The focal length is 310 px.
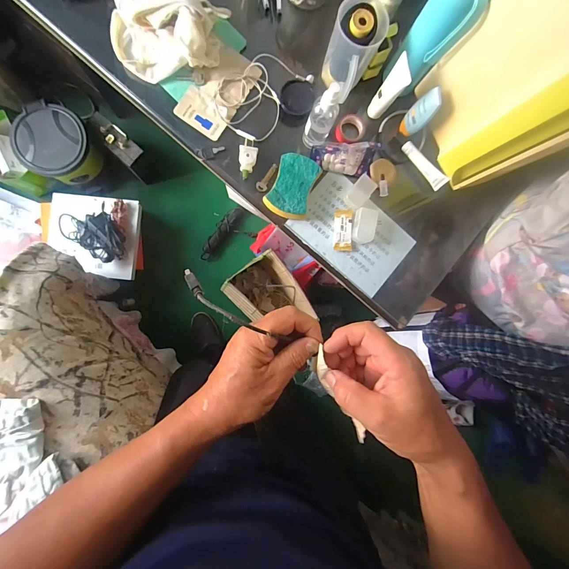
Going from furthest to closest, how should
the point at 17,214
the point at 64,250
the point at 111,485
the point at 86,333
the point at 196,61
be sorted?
the point at 17,214 → the point at 64,250 → the point at 86,333 → the point at 196,61 → the point at 111,485

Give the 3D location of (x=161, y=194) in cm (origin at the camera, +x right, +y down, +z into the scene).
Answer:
(-50.2, -37.0, 128.6)

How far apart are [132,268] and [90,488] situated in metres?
1.016

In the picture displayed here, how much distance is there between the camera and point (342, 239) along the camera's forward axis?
56.6 centimetres

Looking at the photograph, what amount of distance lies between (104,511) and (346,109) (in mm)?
685

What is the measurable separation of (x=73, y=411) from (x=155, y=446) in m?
0.500

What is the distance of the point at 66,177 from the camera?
113.8 centimetres

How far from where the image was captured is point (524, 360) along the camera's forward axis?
1.647 ft

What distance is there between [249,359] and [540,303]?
47.3 centimetres

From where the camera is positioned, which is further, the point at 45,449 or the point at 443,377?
the point at 443,377

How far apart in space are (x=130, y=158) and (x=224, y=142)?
29.33 inches

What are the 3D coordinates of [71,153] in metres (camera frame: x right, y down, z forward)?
(-0.704, -0.433, 1.039)

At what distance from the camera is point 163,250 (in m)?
1.302

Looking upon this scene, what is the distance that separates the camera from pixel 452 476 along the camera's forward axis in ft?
0.850

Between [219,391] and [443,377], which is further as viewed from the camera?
[443,377]

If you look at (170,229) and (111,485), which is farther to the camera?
(170,229)

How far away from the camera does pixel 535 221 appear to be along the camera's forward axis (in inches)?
14.58

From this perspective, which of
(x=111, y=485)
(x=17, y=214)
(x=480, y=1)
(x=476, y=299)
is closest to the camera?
(x=111, y=485)

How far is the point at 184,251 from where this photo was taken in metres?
1.309

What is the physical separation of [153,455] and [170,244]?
114.5 centimetres

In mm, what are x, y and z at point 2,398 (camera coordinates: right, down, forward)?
(-538, 218, 599)

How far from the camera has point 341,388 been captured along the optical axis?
0.278m

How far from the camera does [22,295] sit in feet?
2.328
